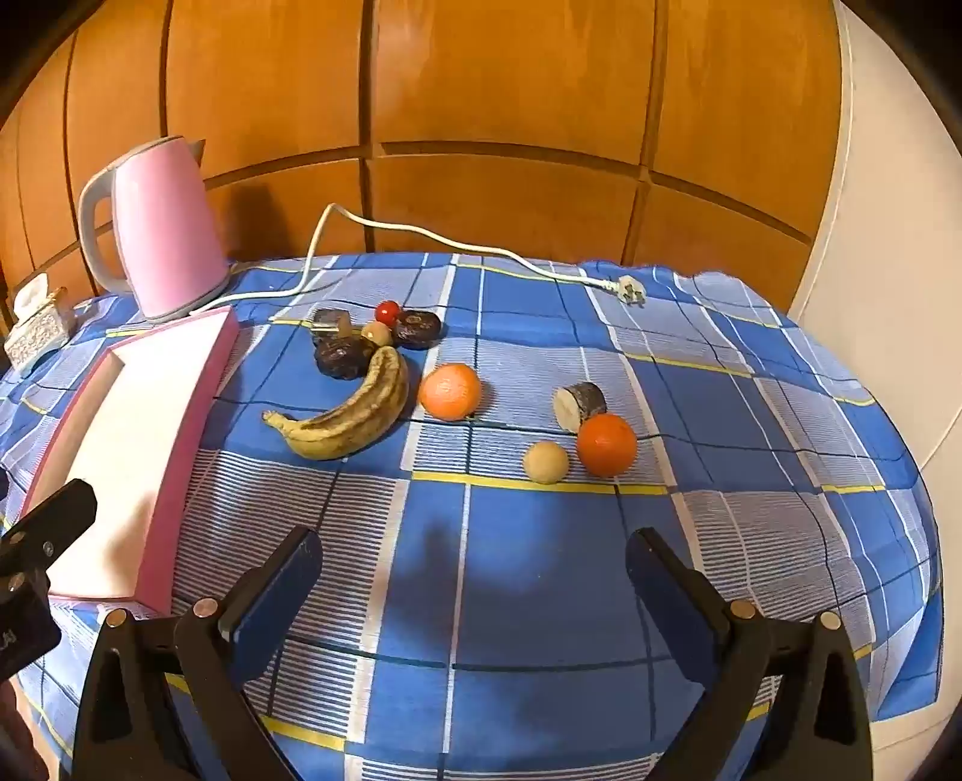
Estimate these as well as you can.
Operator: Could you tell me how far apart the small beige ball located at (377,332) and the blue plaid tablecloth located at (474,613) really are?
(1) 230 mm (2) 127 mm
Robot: 1
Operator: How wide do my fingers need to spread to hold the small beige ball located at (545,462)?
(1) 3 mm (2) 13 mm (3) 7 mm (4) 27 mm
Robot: 4
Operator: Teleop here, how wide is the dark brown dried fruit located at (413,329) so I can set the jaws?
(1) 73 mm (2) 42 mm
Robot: 2
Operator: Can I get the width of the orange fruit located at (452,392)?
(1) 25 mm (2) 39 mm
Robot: 2
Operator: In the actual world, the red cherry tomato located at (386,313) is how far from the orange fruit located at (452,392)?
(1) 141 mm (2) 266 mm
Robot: 1
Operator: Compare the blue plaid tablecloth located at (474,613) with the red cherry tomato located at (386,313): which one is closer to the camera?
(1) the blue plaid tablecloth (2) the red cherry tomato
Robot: 1
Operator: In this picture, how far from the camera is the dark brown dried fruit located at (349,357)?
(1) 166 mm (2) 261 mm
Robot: 2
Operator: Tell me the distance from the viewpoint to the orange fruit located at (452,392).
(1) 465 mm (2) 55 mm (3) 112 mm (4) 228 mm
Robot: 4
